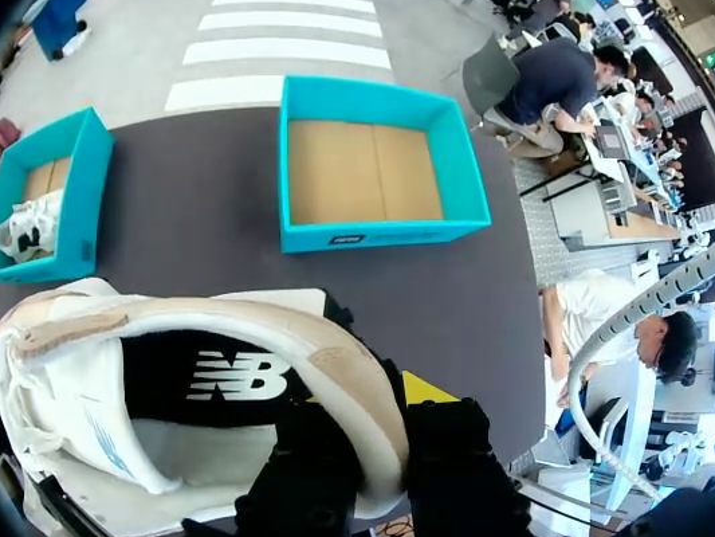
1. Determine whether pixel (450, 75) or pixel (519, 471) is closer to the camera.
Pixel (519, 471).
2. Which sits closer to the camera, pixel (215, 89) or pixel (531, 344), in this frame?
Pixel (531, 344).
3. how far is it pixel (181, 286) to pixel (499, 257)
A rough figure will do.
72 cm.
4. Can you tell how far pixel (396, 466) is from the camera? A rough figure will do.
7 cm.
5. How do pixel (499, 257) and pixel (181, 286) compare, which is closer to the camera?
Pixel (181, 286).
